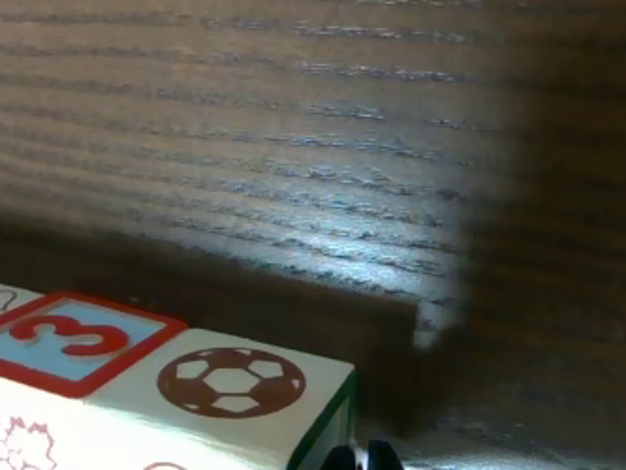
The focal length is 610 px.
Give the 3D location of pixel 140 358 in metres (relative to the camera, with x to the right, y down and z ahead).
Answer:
(-0.026, 0.019, 0.094)

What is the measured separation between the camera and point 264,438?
0.253 feet

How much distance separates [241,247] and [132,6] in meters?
0.041

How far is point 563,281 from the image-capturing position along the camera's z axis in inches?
3.27

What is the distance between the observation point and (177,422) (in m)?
0.080

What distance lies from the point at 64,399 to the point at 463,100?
0.222ft

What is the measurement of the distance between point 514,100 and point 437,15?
1.5 centimetres

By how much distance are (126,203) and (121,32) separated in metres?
0.028

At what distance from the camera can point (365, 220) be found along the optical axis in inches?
3.62

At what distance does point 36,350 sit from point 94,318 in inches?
0.51

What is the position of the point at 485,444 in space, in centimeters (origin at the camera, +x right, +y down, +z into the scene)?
(2.7, 3.3, 9.3)

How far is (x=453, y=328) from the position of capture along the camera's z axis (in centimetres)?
9.1

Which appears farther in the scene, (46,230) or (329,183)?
(46,230)

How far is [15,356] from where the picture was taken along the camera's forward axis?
93 mm

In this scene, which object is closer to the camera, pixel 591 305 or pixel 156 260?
pixel 591 305

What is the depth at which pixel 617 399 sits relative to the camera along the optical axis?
0.275 ft

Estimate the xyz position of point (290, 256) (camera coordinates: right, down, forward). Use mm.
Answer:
(-3, 4, 98)

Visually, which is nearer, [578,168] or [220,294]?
[578,168]

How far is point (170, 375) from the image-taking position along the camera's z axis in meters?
0.090

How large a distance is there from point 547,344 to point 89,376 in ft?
0.218

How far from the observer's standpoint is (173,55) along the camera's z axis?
0.098 metres
